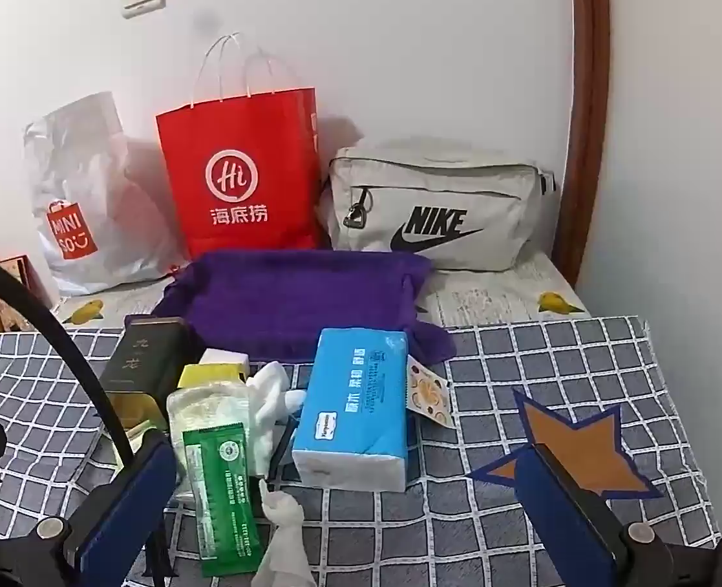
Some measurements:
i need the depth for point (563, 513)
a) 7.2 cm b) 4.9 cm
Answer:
a)
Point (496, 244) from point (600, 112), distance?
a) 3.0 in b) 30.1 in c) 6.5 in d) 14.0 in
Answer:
d)
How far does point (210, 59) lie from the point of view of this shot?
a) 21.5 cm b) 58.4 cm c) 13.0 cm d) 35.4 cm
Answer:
b)
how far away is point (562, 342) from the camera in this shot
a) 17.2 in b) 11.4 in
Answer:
a)
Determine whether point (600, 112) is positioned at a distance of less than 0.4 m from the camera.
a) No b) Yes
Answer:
a)
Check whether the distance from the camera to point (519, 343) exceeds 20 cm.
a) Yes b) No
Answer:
a)
